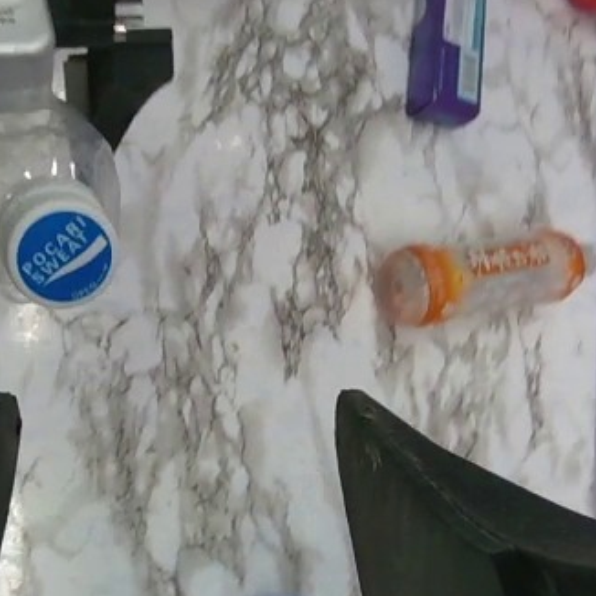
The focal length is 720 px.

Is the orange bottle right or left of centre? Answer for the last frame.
right
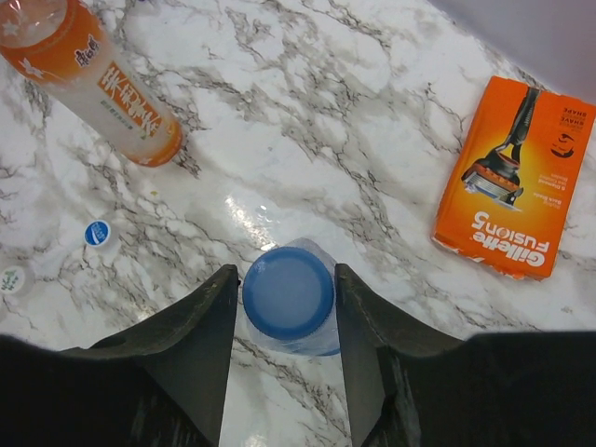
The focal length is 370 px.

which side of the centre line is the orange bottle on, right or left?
left
